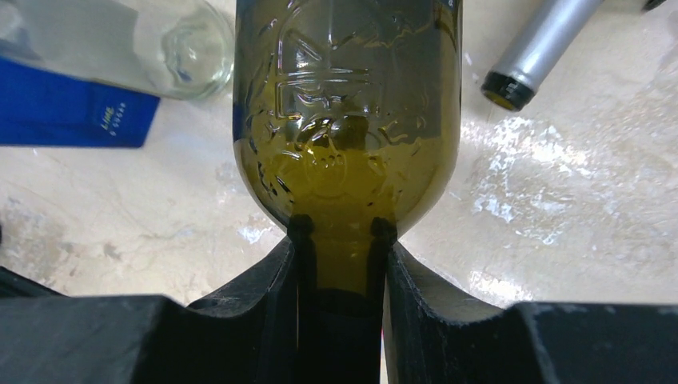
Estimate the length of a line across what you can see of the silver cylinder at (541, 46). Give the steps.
True size ~ 2.5 cm
Endpoints: (521, 32), (558, 58)
Apparent size = sqrt((558 - 521)**2 + (58 - 32)**2) = 45 px
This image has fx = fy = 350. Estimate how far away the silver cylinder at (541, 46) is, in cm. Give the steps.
Depth = focal length * true size / apparent size = 350 * 2.5 / 45 = 19.4 cm
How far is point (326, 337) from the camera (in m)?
0.110
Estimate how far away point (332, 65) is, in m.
0.095
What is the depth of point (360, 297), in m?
0.110
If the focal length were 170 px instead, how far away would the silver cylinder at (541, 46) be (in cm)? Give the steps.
Depth = focal length * true size / apparent size = 170 * 2.5 / 45 = 9.4 cm
